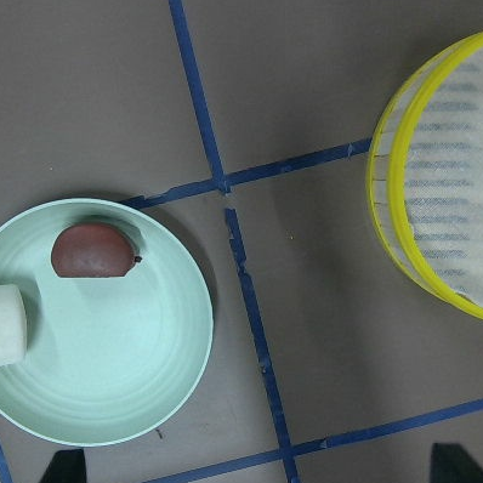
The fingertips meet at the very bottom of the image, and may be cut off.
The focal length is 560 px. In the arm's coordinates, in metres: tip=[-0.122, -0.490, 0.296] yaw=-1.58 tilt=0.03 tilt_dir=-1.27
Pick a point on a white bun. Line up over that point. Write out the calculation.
White bun: pixel (0, 324)
Where the gripper would land: (219, 291)
Gap right in the image ≈ -0.168 m
Gap up in the image ≈ -0.015 m
Image right, in the arm's axes = (cos(yaw), sin(yaw)) = (cos(-1.58), sin(-1.58)) = (-0.009, -1.000)
Image up, in the arm's axes = (-sin(yaw), cos(yaw)) = (1.000, -0.009)
Move = gap right · image right + gap up · image up = -0.168 · (-0.009, -1.000) + (-0.015) · (1.000, -0.009) = (-0.013, 0.168) m
Goal = tip + move = (-0.122, -0.490) + (-0.013, 0.168) = (-0.135, -0.322) m
Distance to move = √((-0.013)² + 0.168²) = 0.169 m
Lined up to begin with (within 0.02 m)? 0.169 ≥ 0.02, so no
